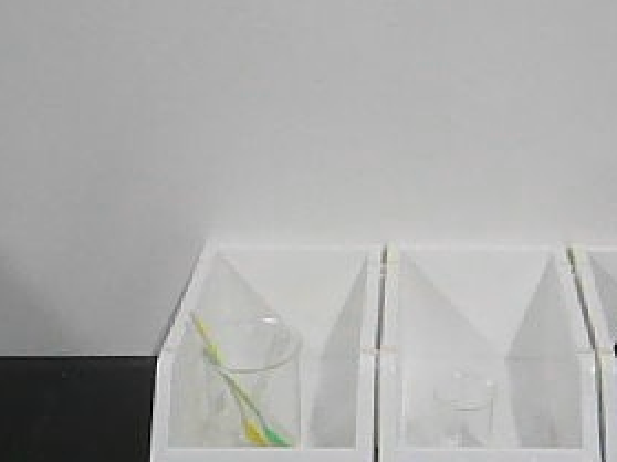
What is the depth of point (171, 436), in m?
0.758
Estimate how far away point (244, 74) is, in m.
0.876
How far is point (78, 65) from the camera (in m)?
0.873
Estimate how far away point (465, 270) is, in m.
0.935
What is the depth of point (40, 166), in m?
0.910
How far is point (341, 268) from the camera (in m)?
0.935
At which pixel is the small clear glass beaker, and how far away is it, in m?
(463, 396), 0.904 m
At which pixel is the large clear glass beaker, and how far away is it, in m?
(246, 363), 0.958 m
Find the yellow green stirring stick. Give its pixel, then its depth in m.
(257, 427), 0.863 m
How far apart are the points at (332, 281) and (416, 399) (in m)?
0.124
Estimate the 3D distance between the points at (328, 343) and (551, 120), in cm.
27.9
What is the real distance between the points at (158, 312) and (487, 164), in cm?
31.9
